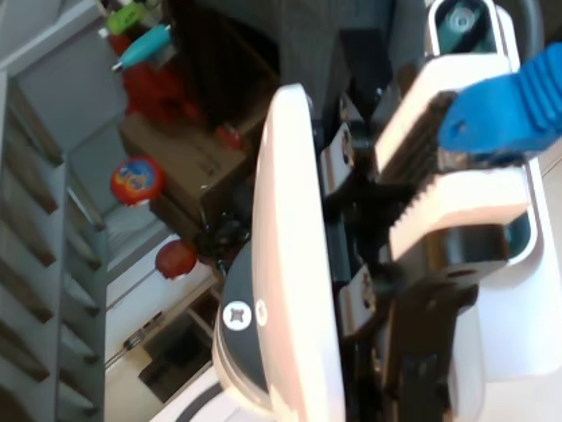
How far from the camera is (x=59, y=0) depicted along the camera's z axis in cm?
335.0

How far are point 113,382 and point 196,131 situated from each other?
64.41 inches

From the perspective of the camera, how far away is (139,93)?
3249 millimetres

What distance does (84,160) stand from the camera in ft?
13.196

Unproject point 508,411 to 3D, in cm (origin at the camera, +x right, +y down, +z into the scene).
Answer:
(44.8, 39.6, 157.2)

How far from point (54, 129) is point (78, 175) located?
397 millimetres

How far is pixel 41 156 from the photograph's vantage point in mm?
3835

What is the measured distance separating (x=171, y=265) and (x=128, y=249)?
0.319m

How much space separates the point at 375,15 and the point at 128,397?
354.4 centimetres

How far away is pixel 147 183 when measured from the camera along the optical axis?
3.588m

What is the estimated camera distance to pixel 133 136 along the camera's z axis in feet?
11.244

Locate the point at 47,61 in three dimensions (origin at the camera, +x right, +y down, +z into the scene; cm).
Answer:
(-92.7, -59.7, 342.7)

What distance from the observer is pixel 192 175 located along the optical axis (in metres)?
3.344

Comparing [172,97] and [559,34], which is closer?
[559,34]

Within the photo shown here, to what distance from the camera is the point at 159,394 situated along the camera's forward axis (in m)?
4.290
